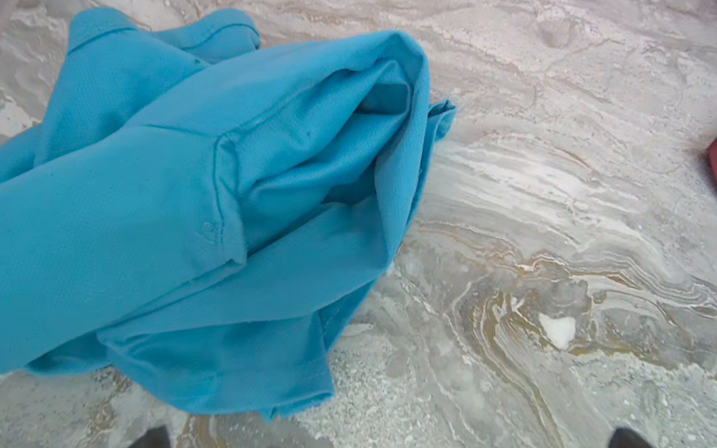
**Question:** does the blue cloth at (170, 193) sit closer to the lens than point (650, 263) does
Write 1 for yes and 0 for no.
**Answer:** 1

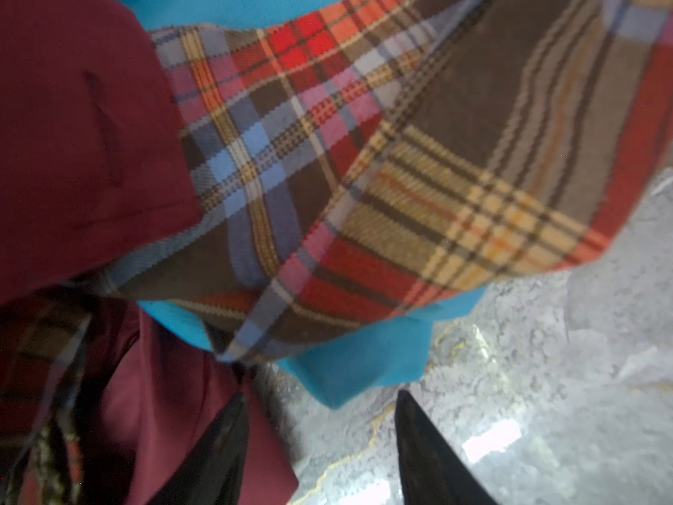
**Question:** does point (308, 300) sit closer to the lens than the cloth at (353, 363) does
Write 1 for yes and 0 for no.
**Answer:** 1

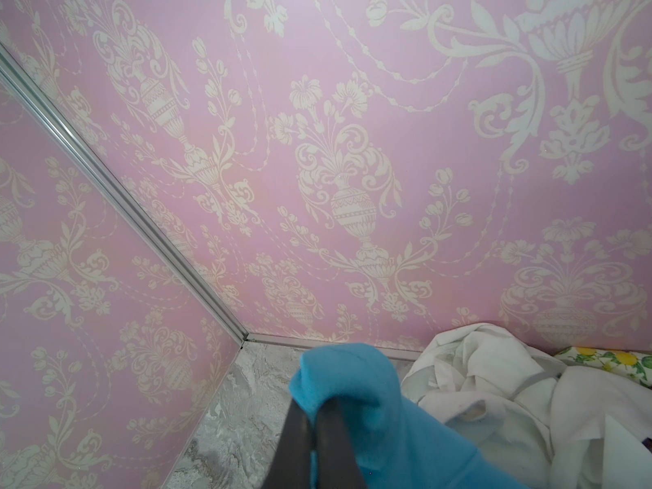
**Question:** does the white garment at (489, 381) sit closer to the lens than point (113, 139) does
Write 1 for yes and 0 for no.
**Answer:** 1

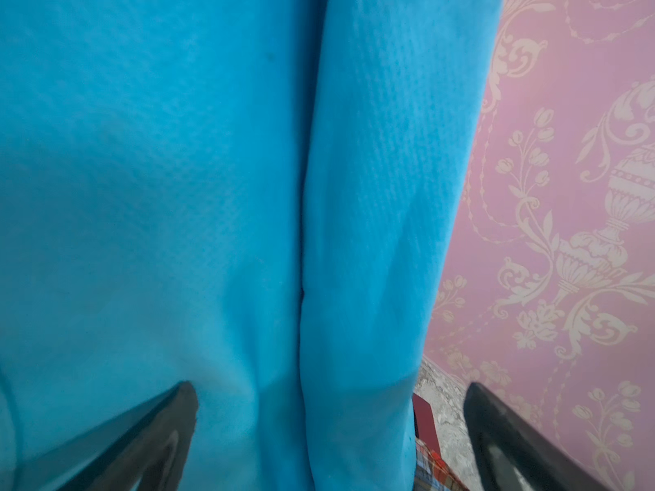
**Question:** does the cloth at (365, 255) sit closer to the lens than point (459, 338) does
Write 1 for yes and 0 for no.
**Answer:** 1

